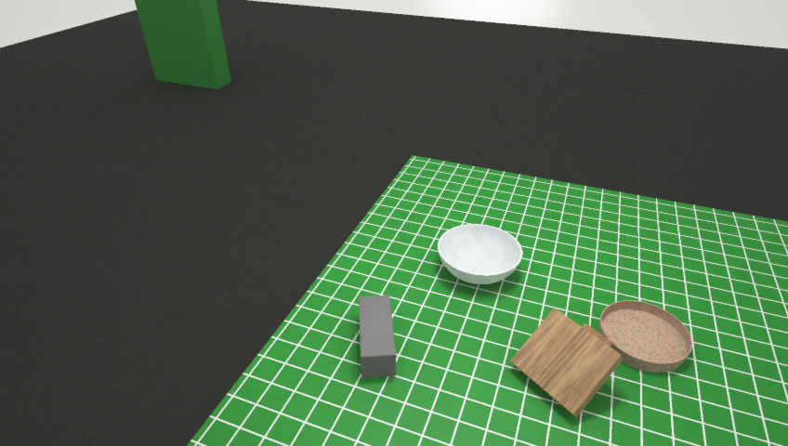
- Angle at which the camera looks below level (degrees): 35
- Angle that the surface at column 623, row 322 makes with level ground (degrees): 0
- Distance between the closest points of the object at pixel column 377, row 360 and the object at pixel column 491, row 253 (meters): 0.115
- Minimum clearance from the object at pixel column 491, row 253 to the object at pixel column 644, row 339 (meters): 0.143
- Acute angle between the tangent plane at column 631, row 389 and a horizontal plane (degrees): 0
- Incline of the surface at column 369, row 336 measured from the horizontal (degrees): 0
